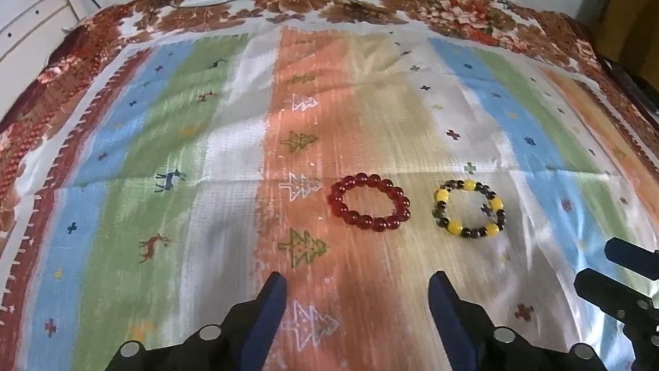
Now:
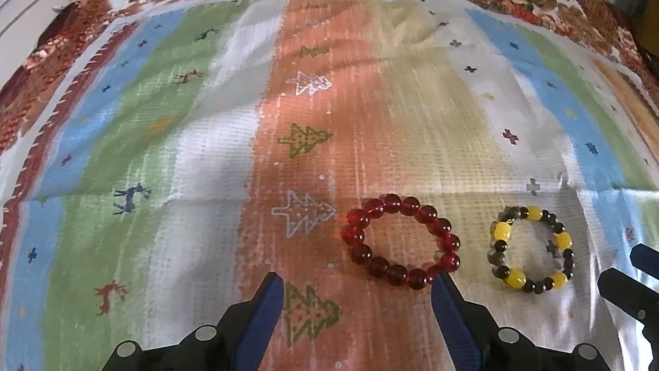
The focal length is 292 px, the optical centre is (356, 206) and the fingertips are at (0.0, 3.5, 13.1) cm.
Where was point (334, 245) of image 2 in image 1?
[322, 205]
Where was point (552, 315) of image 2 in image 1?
[490, 256]
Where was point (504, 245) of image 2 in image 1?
[444, 204]
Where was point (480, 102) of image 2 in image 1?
[430, 111]
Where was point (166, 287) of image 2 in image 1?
[202, 235]
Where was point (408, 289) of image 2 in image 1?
[374, 232]
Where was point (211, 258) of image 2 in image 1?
[236, 216]
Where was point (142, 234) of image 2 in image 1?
[181, 203]
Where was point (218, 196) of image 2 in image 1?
[240, 177]
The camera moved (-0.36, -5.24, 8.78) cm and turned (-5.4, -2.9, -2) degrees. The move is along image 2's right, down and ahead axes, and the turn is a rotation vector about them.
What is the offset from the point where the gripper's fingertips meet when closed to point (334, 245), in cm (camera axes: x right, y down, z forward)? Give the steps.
In image 1: (322, 205)
Lens distortion: small
Without the rotation = (322, 205) rotated by (5.4, 2.9, 2) degrees = (337, 177)
Parallax in y = 177 - 245 = -68 px
Pixels from centre = 177 - 206 = -29 px
Depth = (focal length * move down - pixels from centre * move ahead) / parallax = (292 * (-5.24) - (-29) * 8.78) / (-68) = (-1530.08 - (-254.62)) / (-68) = -1275.46 / (-68) = 18.8 cm
Right of the camera = (x - centre x) * depth / focal length = (334 - 356) * 18.8 / 292 = -1.4 cm
Down from the camera = (y - centre y) * depth / focal length = (245 - 206) * 18.8 / 292 = 2.5 cm
From the fingertips = (right, down, depth) - fingertips = (-1.4, 2.5, 18.8) - (0.0, 3.5, 13.1) = (-1.4, -1.0, 5.7) cm
Would the fingertips close on that exact spot? no
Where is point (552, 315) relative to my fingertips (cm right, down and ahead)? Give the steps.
In image 1: (490, 256)
Lens distortion: too large to triangulate
Depth by eye ~ 16.8 cm
Right of the camera ~ 14.4 cm
Down from the camera ~ 8.1 cm
From the fingertips = (right, down, depth) - fingertips = (14.4, 8.1, 16.8) - (0.0, 3.5, 13.1) = (14.4, 4.6, 3.7) cm
Would the fingertips close on that exact spot? no
